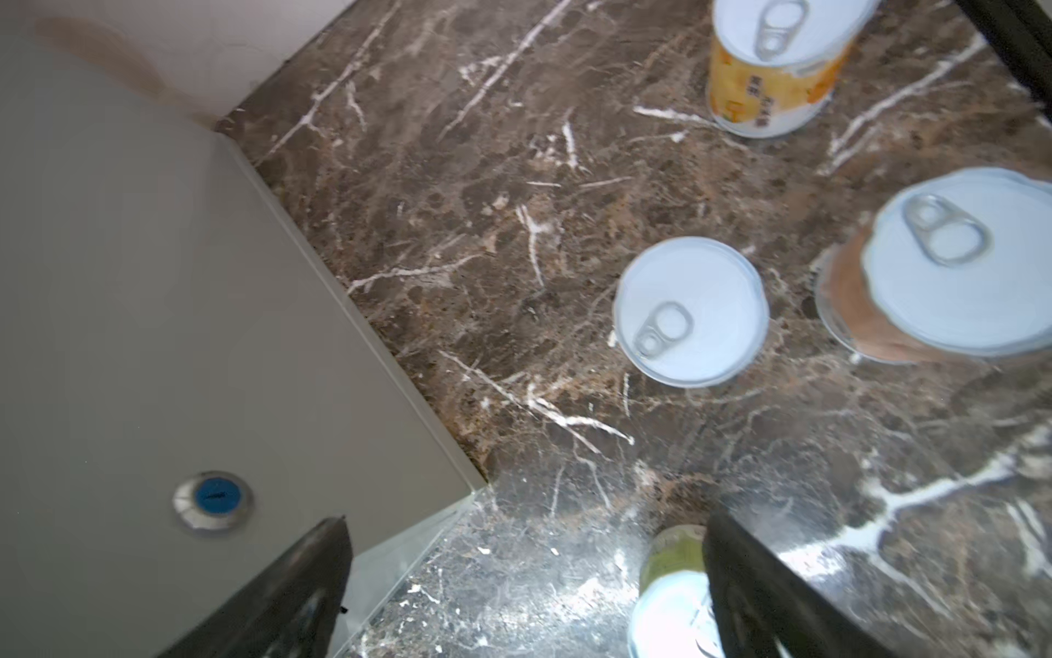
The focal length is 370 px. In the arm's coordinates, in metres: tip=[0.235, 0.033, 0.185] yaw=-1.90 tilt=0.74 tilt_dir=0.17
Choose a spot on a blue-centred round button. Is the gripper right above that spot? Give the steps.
Blue-centred round button: pixel (217, 494)
Going straight down, the gripper lands at: (622, 445)
Error right in the image ≈ -0.133 m
Error up in the image ≈ -0.004 m
Image right, in the arm's axes = (cos(yaw), sin(yaw)) = (cos(-1.90), sin(-1.90)) = (-0.323, -0.946)
Image up, in the arm's axes = (-sin(yaw), cos(yaw)) = (0.946, -0.323)
Move = error right × image right + error up × image up = -0.133 × (-0.323, -0.946) + (-0.004) × (0.946, -0.323) = (0.039, 0.127) m
Goal = tip + move = (0.235, 0.033) + (0.039, 0.127) = (0.274, 0.160) m
Distance to move = √(0.039² + 0.127²) = 0.133 m
Lined up (within 0.02 m)? 0.133 ≥ 0.02, so no
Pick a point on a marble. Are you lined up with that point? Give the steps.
Marble: pixel (480, 147)
Going straight down, the gripper lands at: (622, 445)
Error right in the image ≈ -0.115 m
Error up in the image ≈ 0.239 m
Image right, in the arm's axes = (cos(yaw), sin(yaw)) = (cos(-1.90), sin(-1.90)) = (-0.323, -0.946)
Image up, in the arm's axes = (-sin(yaw), cos(yaw)) = (0.946, -0.323)
Move = error right × image right + error up × image up = -0.115 × (-0.323, -0.946) + 0.239 × (0.946, -0.323) = (0.263, 0.032) m
Goal = tip + move = (0.235, 0.033) + (0.263, 0.032) = (0.498, 0.065) m
Distance to move = √(0.263² + 0.032²) = 0.265 m
Lined up (within 0.02 m)? 0.265 ≥ 0.02, so no
